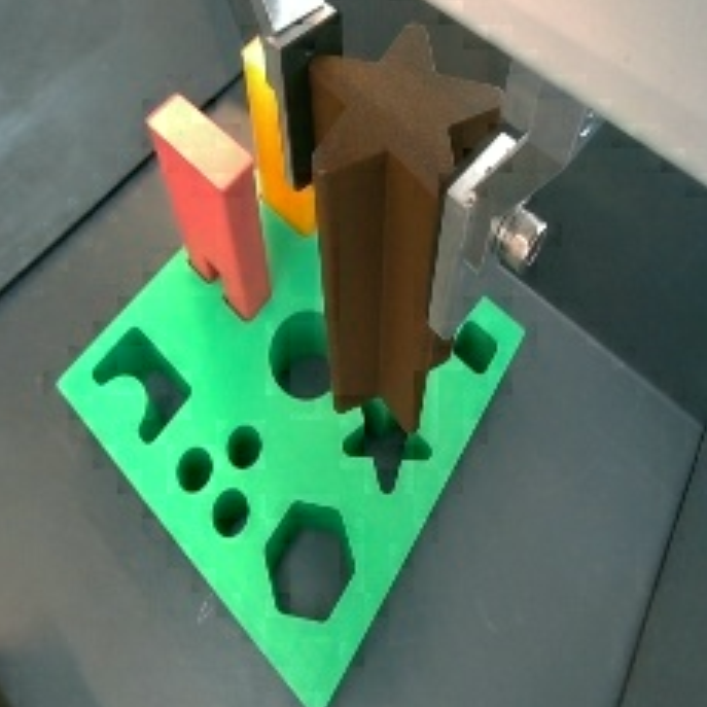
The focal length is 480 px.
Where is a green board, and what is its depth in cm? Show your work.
Position in the image: (196, 415)
Edge pixels: (94, 343), (423, 519)
Apparent size = sqrt((423 - 94)^2 + (519 - 343)^2) = 373 px
Actual size ≈ 23.6 cm
Depth = focal length * actual size / apparent size = 480 * 23.6 / 373 = 30.4 cm
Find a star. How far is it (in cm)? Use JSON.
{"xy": [390, 134], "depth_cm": 13.1}
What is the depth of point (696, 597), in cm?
30.3
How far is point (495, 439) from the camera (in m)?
0.364
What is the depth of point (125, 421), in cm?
30.8
